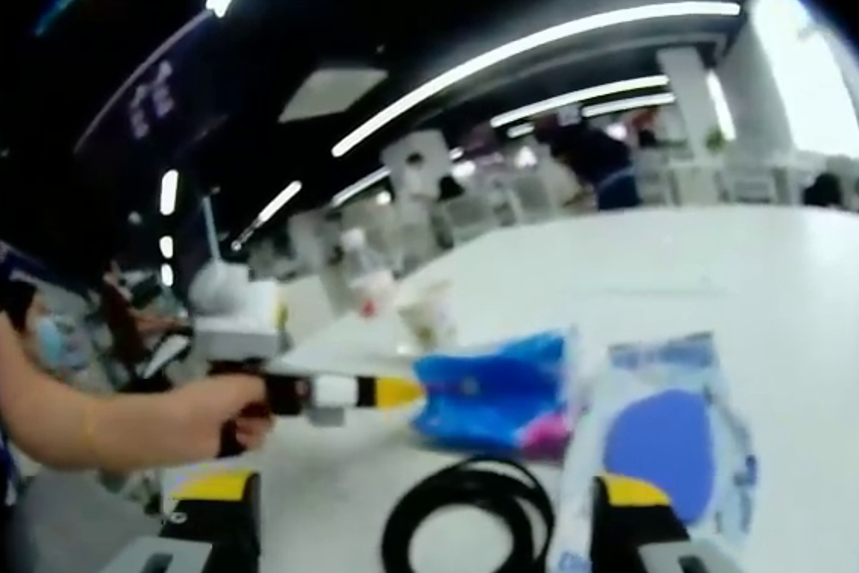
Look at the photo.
Which one is closer up, the bottle or the cup at column 424, row 308?
A. the bottle
B. the cup
Answer: B
How wide should I open the fingers to get around the bottle?
A. 1.2 in
B. 2.2 in
C. 4.3 in
Answer: B
I'm curious how long the bottle is.
A. 4.4 in
B. 1.3 in
C. 2.4 in
D. 8.1 in
Answer: A
If I drew a straight line from the blue pouch at column 499, row 399 to the cup at column 424, row 308, how long would it be?
A. 5.6 in
B. 9.4 in
Answer: A
